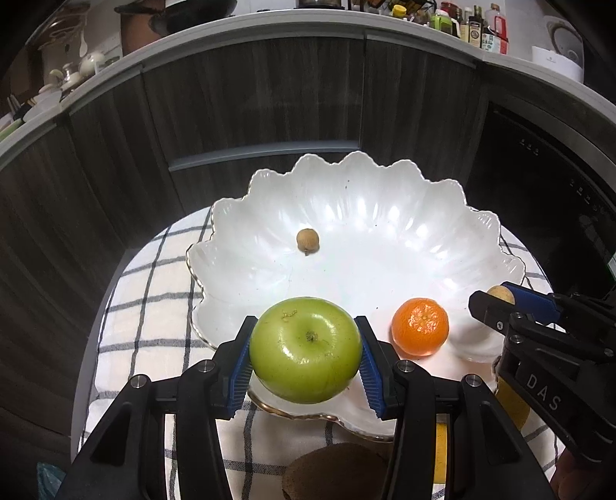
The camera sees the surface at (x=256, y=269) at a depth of 222 millimetres.
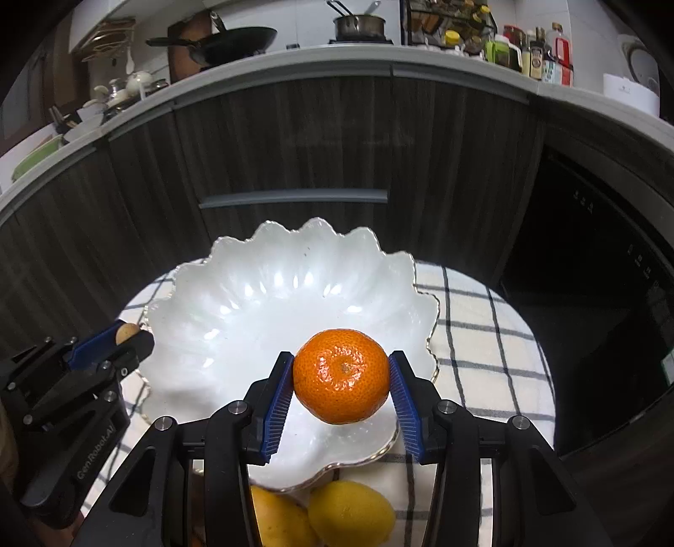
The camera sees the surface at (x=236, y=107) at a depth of 505 millimetres.
